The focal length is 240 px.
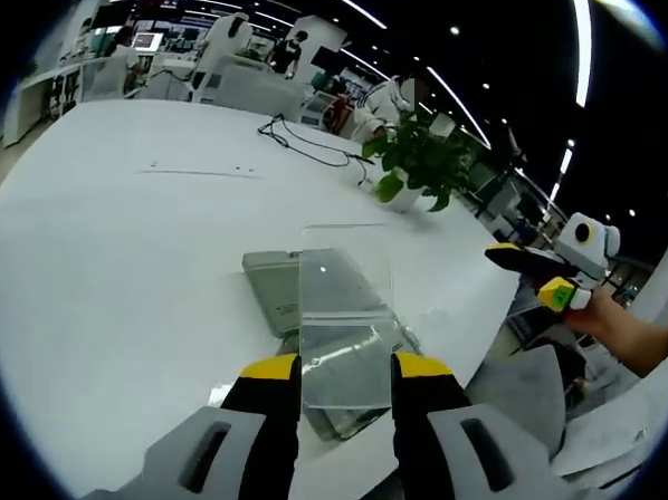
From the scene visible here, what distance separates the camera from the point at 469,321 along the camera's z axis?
0.46 meters

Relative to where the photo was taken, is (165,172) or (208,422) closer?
(208,422)

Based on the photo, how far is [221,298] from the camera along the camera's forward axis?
250mm

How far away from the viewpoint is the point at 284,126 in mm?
892

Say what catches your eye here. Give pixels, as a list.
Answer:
- clear divider (343, 309)

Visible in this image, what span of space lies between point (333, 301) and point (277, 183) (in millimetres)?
431

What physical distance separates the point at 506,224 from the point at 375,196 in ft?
16.95

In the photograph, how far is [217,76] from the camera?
1087 mm

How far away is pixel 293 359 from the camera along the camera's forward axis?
0.10 meters

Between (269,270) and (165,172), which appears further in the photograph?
(165,172)

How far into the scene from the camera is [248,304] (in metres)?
0.26

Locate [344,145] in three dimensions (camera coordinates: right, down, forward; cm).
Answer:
(5.0, -52.8, 110.8)

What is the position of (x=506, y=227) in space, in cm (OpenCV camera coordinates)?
(385.6, -52.6, 422.8)

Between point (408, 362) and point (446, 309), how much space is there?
429mm

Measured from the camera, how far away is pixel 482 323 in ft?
1.59

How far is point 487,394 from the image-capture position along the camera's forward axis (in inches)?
10.51

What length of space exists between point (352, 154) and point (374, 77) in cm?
480.4

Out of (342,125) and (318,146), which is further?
(342,125)
